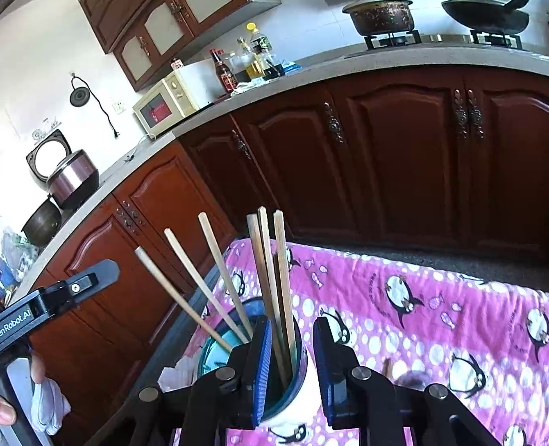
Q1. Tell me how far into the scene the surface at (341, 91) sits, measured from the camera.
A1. 26.4 inches.

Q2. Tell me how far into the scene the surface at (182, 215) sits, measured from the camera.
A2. 47.5 inches.

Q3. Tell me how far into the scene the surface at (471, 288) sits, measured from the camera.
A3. 8.6 inches.

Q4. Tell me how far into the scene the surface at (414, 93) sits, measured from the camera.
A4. 21.9 inches.

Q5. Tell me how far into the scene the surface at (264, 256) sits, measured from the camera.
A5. 7.8 inches.

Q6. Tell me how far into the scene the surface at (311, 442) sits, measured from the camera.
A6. 8.2 inches.

